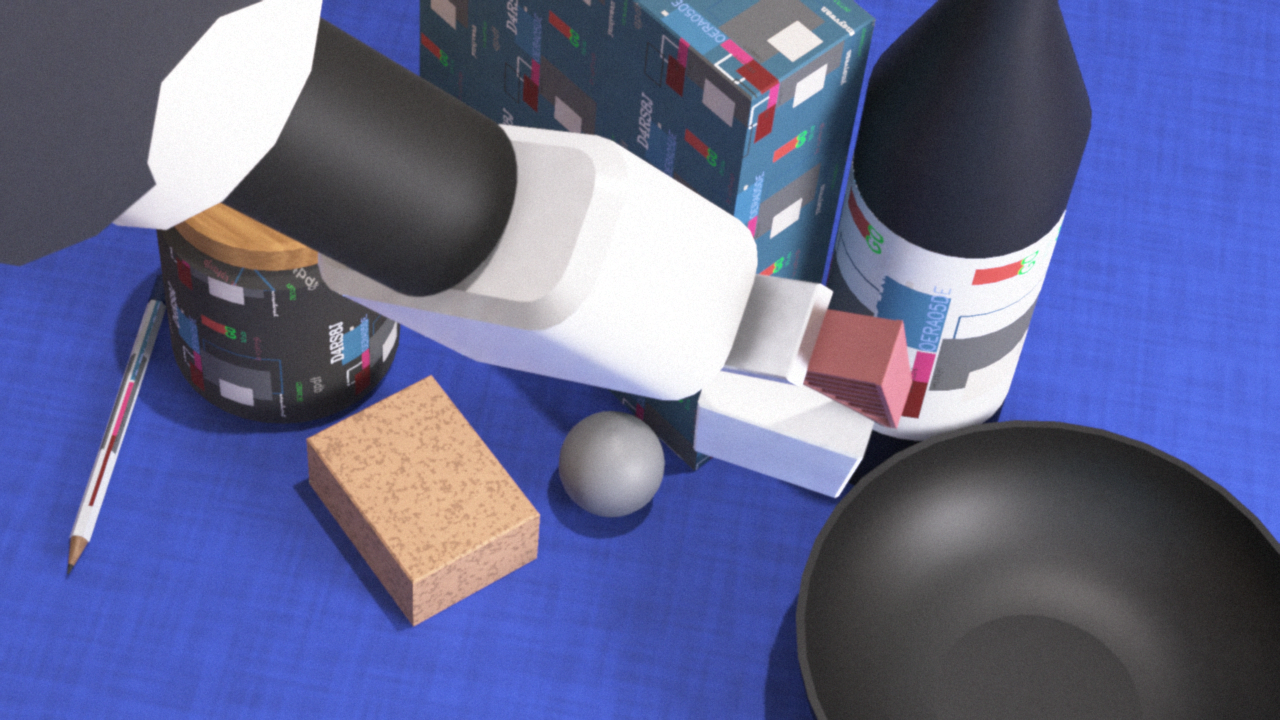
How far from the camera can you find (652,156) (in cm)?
88.8

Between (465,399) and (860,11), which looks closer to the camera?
(860,11)

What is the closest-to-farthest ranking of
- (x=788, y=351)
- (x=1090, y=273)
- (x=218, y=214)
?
(x=788, y=351) < (x=218, y=214) < (x=1090, y=273)

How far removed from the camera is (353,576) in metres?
0.96

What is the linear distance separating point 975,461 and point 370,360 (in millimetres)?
232

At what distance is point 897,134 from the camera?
0.85 m

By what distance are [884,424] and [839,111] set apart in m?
0.27

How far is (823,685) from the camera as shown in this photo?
2.994 feet

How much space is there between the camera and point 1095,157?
1103 mm

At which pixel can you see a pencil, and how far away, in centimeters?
(117, 423), 98.2 centimeters

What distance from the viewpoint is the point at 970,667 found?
948mm

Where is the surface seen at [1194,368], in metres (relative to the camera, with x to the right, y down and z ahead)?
(0.224, 0.003, 1.041)

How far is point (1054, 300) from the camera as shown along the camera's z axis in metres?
1.06

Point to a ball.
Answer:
[611,464]

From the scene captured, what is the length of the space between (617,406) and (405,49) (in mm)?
205

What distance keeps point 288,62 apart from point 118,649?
485 mm

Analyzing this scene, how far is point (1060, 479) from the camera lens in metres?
0.97

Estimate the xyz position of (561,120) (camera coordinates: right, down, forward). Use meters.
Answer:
(-0.028, -0.086, 0.924)

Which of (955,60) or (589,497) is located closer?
(955,60)
